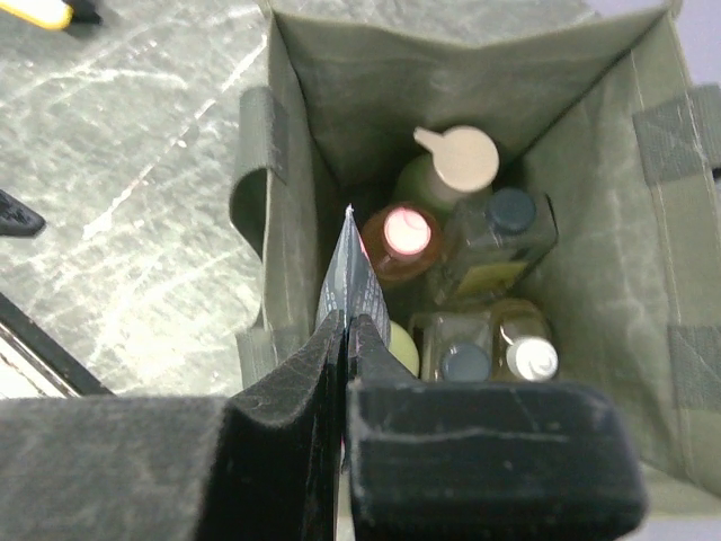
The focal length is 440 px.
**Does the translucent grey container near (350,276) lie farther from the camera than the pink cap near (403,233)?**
no

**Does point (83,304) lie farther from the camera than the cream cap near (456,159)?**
yes

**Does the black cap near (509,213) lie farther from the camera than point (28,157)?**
no

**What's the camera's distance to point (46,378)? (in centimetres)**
approximately 47.7 centimetres

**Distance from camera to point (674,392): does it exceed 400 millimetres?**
no

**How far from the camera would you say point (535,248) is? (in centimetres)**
approximately 34.7 centimetres

